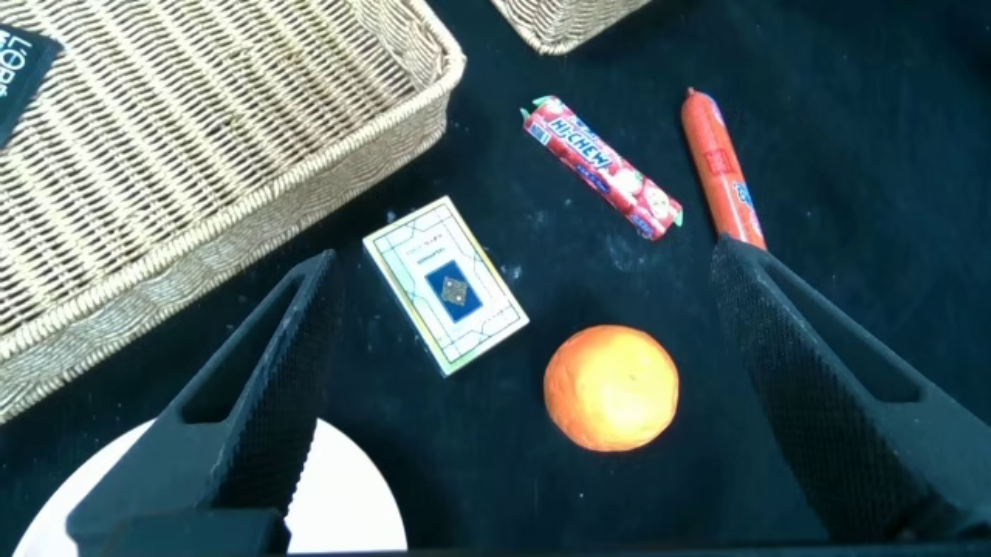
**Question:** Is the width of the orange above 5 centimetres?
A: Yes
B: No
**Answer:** A

